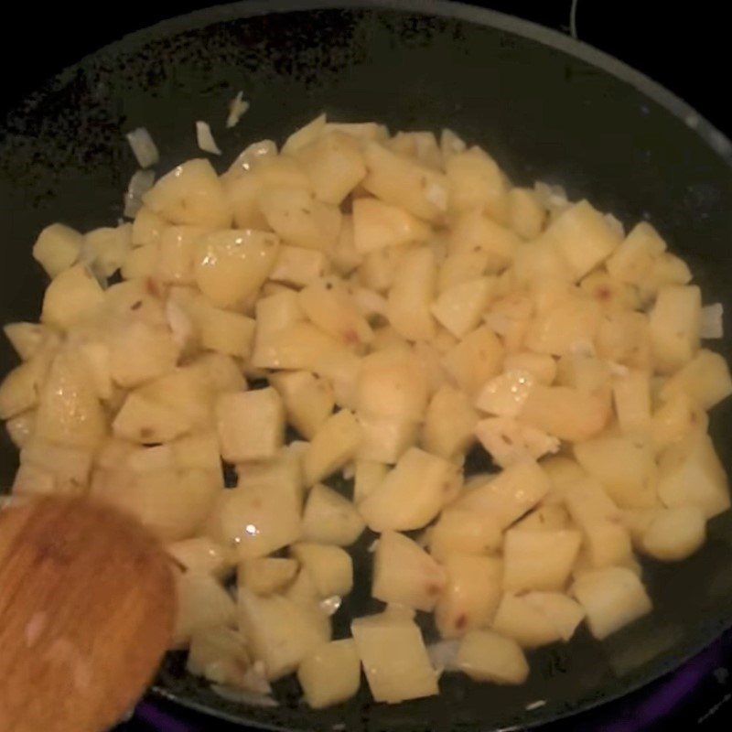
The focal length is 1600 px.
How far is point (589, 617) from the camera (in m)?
0.44
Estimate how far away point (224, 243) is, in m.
0.48
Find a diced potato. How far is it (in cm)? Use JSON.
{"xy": [508, 493], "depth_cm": 45.4}
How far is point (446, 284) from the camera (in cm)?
49.2
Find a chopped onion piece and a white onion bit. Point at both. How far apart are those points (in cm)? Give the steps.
Chopped onion piece: pixel (243, 696), depth ~ 41.4 cm
White onion bit: pixel (137, 191), depth ~ 51.3 cm
Gap in the image plane ~ 14.7 cm
Depth gap = 51.3 - 41.4 = 9.9 cm
Straight-line distance = sqrt(gap in the image plane**2 + depth gap**2) = sqrt(14.7**2 + 9.9**2) = 17.7 cm
